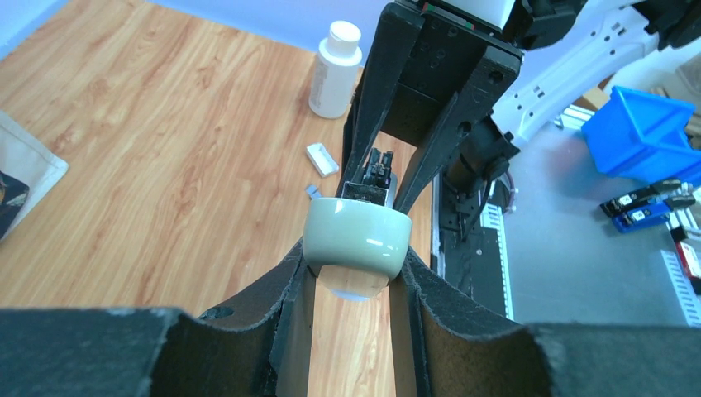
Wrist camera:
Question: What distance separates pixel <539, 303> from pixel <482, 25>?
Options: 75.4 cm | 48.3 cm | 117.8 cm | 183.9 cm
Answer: 48.3 cm

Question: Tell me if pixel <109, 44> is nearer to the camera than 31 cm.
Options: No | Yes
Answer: No

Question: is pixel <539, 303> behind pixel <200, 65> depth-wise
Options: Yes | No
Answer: No

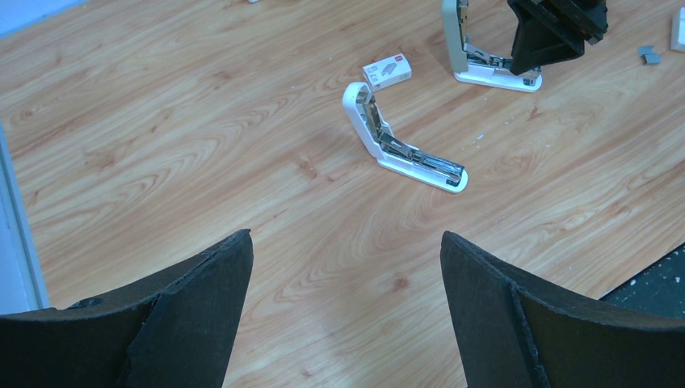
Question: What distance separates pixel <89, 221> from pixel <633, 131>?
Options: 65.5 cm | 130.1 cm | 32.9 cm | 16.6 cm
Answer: 65.5 cm

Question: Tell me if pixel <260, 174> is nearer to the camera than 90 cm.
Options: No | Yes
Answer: Yes

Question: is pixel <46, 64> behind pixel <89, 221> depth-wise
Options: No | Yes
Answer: Yes

